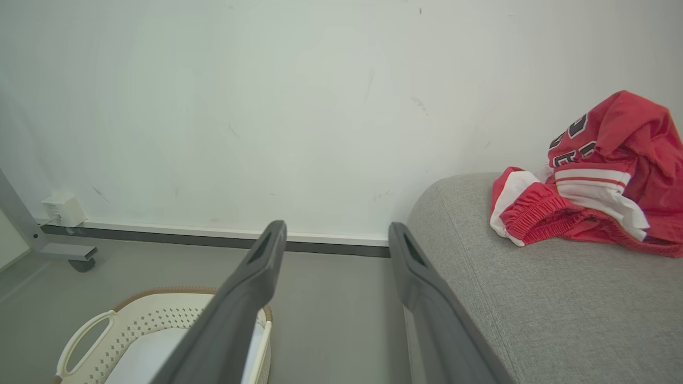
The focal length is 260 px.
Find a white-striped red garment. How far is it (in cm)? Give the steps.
Location: (529, 213)
Endpoints: (586, 241), (595, 106)
Size in the image = √((595 - 586)² + (241 - 106)²) = 135 px
Real size ≈ 14.1 cm
Depth = focal length · real size / size in the image = 260 · 14.1 / 135 = 27.2 cm
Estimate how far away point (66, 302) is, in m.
0.631
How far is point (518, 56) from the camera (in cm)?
46.8
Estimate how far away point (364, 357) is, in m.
0.528
